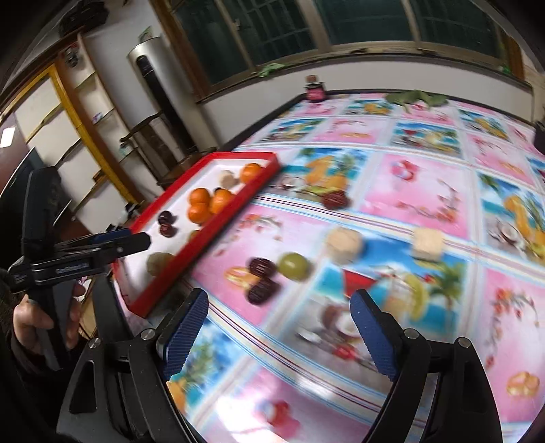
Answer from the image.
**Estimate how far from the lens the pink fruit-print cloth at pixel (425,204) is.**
Around 18.1 centimeters

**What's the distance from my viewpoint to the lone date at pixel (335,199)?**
Around 21.3 centimeters

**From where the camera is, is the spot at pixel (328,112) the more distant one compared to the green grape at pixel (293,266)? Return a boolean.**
True

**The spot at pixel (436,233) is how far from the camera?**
Around 13.2 centimeters

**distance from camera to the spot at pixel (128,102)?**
Around 125.4 centimeters

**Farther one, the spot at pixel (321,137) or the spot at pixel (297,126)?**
The spot at pixel (297,126)

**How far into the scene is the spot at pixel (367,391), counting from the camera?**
Around 10.1 centimeters

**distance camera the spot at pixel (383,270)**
Around 15.8 centimeters

